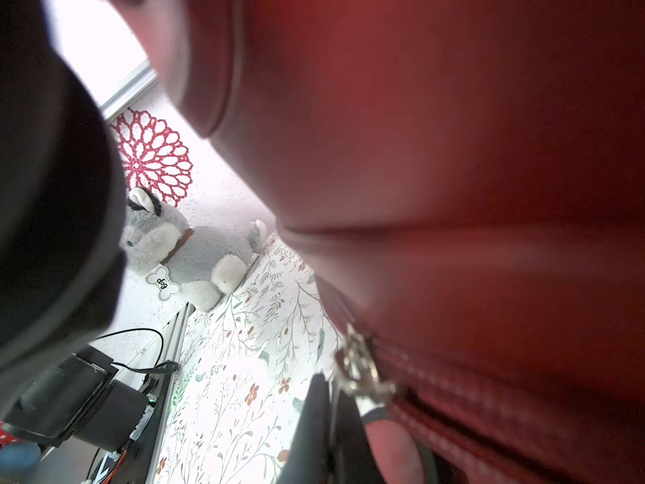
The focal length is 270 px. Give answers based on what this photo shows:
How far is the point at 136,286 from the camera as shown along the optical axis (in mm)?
627

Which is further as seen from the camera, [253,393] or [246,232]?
[246,232]

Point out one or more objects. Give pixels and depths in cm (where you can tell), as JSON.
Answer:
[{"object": "grey plush dog", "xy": [189, 251], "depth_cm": 47.7}, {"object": "red zipper track", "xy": [469, 415]}]

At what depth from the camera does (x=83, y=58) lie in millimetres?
513

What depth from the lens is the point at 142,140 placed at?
0.572 metres

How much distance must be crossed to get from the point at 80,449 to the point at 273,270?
1.453 ft

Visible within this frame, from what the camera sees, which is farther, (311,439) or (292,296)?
(292,296)

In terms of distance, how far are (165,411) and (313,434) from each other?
407mm

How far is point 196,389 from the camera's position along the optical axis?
1.177 ft

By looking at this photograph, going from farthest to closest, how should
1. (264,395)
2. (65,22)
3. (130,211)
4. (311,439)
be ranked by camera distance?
(65,22) > (130,211) > (264,395) > (311,439)

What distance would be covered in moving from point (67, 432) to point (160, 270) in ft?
0.726

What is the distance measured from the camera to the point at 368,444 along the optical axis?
66 mm

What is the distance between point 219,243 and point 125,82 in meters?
0.354

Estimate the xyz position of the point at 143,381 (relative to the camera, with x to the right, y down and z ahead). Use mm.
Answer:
(-287, 209, 448)

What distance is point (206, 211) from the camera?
646 millimetres

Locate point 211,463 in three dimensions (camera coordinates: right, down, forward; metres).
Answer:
(-0.098, 0.184, 0.247)

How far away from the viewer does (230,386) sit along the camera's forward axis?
310mm

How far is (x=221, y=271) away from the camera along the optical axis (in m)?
0.493
